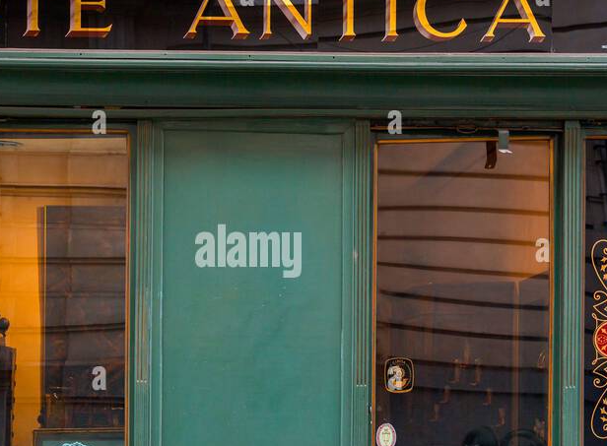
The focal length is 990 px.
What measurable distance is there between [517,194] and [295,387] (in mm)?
1835

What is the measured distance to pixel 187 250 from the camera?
6041 mm

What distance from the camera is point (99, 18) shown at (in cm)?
602

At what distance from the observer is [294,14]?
239 inches

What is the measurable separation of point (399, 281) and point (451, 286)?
34 centimetres

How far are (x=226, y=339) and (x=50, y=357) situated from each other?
43.8 inches

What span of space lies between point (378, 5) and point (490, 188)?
1314 millimetres

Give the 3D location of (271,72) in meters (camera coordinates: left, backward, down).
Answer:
(0.19, -5.97, -0.89)

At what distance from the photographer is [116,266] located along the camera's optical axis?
19.9 feet

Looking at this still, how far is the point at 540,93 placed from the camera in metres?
6.11

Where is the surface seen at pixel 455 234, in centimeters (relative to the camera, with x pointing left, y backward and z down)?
(-95, -626, 8)

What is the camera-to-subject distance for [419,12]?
242 inches

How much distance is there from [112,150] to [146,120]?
0.93 ft

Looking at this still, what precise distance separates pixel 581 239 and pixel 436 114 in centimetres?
117

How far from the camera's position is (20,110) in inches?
235

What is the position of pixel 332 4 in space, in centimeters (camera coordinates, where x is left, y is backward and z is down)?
(-17, -610, -131)

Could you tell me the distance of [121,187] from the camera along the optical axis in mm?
6113

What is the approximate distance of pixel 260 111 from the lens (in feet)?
19.9
